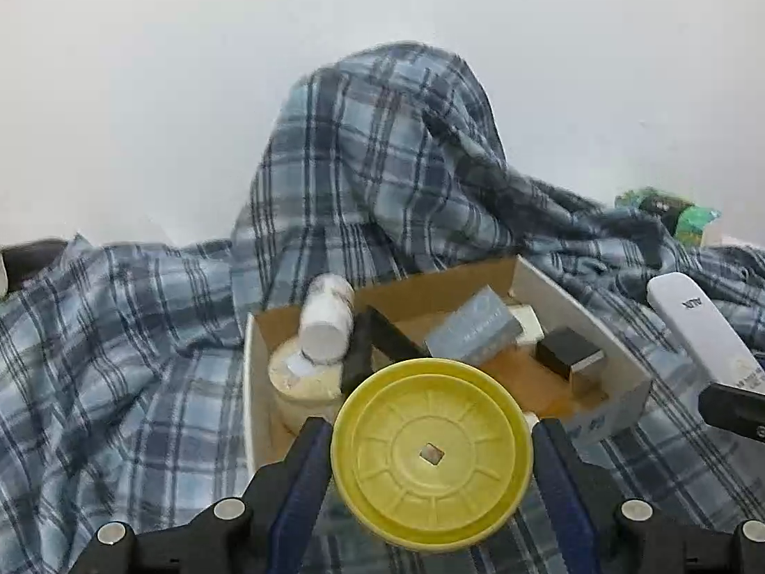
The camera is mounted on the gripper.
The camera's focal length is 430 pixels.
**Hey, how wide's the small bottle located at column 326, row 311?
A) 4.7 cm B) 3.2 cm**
B)

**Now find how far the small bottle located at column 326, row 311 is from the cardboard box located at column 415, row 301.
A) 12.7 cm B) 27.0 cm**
A)

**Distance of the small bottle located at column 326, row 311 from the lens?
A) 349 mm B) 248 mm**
B)

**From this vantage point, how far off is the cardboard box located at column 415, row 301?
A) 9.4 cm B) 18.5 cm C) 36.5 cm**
C)

